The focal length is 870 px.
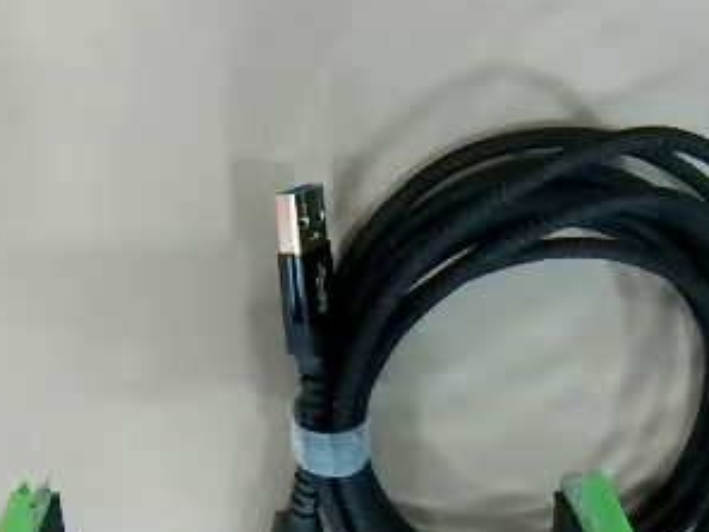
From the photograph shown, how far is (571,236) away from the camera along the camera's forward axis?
181 millimetres

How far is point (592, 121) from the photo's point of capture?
7.30 inches

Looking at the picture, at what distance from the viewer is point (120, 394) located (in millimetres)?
193

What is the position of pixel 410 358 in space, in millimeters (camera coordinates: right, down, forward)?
(13, 21, 198)

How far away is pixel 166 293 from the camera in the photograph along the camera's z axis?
0.187 meters

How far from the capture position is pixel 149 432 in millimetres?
197

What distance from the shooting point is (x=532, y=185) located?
0.548 feet

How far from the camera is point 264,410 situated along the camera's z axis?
19.9cm

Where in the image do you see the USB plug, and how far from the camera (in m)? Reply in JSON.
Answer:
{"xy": [303, 231], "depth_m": 0.169}

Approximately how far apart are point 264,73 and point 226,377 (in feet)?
0.226

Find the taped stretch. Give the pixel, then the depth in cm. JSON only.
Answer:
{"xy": [326, 451], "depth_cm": 17.7}

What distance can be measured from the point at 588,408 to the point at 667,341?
26 mm

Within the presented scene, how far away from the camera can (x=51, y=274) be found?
183mm

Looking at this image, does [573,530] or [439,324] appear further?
[439,324]

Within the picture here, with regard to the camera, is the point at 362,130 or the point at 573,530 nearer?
the point at 573,530

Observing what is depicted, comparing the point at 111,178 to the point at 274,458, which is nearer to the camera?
the point at 111,178

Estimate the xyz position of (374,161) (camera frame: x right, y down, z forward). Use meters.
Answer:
(0.004, -0.022, 0.183)

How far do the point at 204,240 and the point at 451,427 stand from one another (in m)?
0.074

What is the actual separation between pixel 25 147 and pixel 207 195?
4.0 centimetres
